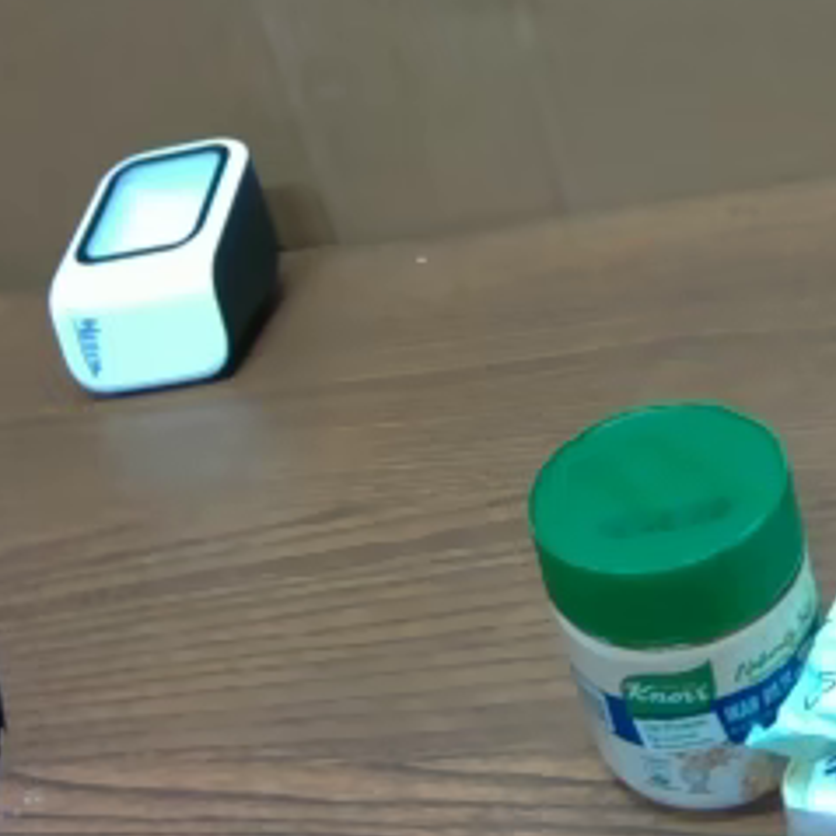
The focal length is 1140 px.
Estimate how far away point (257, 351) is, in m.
0.587
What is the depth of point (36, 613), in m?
0.427
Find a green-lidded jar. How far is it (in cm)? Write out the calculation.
Location: (662, 508)
Edge pixels: (641, 412), (728, 805)
Span in the image = sqrt((728 - 641)^2 + (805 - 412)^2) = 403 px
True span ≈ 9.9 cm
Distance = focal length * true span / span in the image = 1140 * 9.9 / 403 = 28.0 cm
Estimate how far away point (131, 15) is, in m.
0.660
